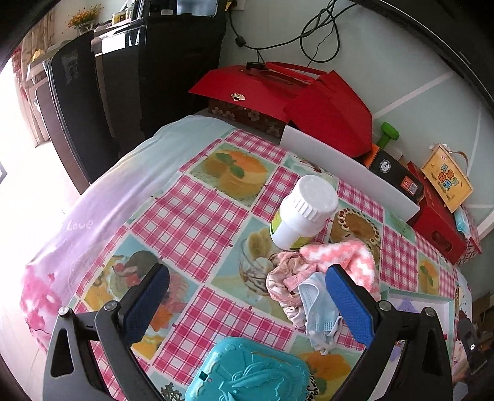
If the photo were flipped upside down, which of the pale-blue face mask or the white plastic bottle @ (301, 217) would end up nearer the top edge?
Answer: the pale-blue face mask
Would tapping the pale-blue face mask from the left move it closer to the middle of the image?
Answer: no
